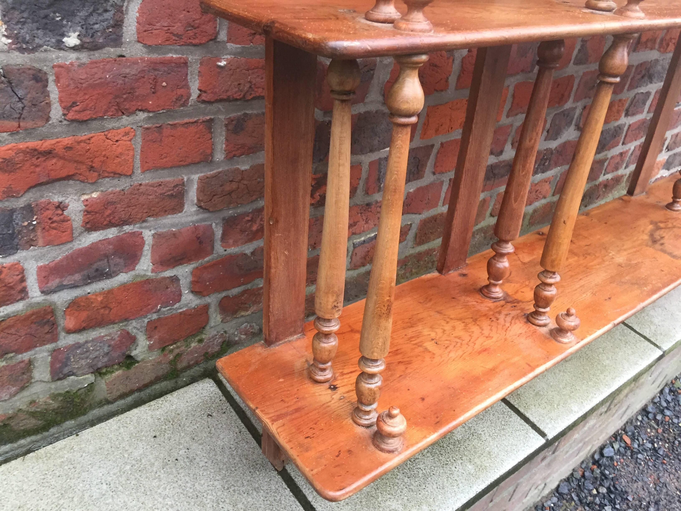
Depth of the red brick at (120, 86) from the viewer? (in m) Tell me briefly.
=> Looks like 1.15m.
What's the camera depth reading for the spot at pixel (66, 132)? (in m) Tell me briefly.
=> 1.14m.
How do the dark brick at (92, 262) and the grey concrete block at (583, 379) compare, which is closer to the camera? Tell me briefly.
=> That would be the dark brick.
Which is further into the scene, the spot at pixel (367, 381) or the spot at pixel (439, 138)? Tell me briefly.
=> The spot at pixel (439, 138), it's more distant.
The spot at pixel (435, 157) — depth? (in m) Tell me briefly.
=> Roughly 1.62m from the viewpoint.
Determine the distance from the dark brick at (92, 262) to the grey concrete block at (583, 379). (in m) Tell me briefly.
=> Approximately 1.04m.
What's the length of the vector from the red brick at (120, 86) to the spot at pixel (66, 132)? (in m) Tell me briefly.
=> 0.10m or so.
